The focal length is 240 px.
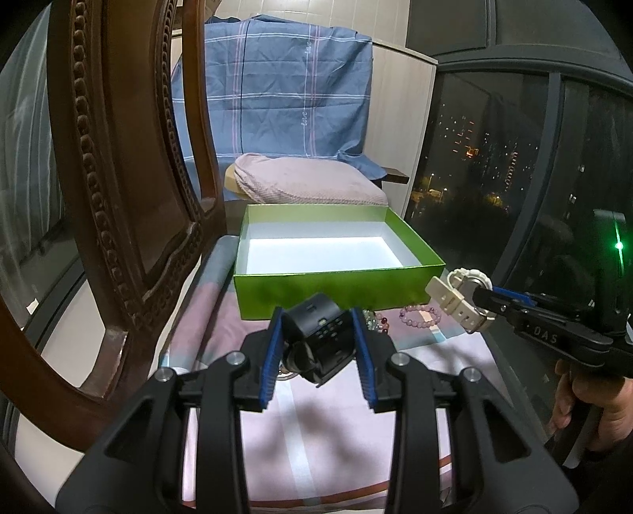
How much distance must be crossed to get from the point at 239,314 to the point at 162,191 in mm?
176

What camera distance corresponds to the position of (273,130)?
0.969m

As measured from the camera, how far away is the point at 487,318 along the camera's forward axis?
170mm

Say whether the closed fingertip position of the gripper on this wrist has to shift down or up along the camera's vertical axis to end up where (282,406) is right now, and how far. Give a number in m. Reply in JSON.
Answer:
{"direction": "down", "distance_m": 0.113}

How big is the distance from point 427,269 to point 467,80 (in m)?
1.095

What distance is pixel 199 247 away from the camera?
0.289 metres

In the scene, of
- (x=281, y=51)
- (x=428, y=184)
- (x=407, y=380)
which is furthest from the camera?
(x=428, y=184)

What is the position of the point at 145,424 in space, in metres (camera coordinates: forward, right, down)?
(0.041, -0.047, 0.048)

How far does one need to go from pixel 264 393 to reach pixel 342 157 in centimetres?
108.9

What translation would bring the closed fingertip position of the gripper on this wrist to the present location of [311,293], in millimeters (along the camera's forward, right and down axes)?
(149, -5, 14)

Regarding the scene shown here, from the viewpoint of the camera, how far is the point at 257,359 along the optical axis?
0.074 m

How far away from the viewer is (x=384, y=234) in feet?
1.563

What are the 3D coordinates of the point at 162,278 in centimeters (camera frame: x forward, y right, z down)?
(19.8, -14.7, 2.7)

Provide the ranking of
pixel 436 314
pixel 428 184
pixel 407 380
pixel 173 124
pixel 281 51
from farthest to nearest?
pixel 428 184 > pixel 281 51 > pixel 436 314 > pixel 173 124 > pixel 407 380

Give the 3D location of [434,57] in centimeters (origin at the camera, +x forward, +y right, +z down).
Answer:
(88.4, 64.6, -105.3)

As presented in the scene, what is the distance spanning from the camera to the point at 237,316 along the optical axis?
29.1cm

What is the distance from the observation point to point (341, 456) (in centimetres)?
15.6

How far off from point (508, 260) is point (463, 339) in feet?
1.946

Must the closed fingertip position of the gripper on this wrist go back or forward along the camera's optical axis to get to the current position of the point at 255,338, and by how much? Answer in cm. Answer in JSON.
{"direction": "back", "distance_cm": 4.4}

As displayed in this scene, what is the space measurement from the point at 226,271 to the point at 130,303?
7.23 inches

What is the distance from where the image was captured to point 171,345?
0.193m

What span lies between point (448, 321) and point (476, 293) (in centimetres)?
13.9

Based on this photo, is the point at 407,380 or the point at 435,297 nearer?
the point at 407,380

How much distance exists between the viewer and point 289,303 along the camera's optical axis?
0.282 m

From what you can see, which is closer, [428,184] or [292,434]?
[292,434]

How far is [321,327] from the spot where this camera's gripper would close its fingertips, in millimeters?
29

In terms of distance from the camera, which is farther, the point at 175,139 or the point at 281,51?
the point at 281,51
